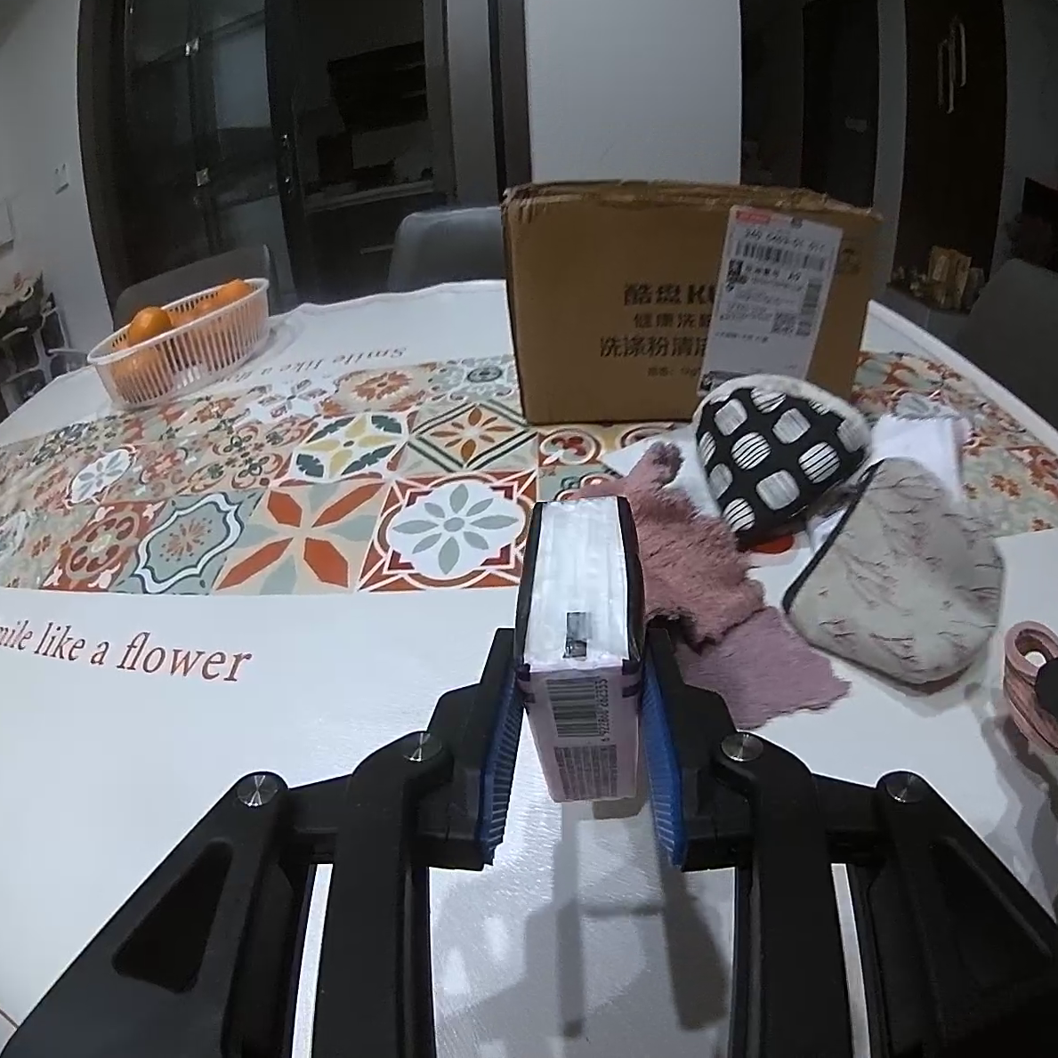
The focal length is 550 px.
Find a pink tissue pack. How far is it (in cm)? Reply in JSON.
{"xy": [583, 587], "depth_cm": 11.3}
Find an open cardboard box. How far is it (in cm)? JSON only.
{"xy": [676, 320], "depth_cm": 31.6}
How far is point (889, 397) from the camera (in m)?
0.400
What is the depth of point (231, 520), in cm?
29.2
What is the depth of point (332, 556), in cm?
26.6
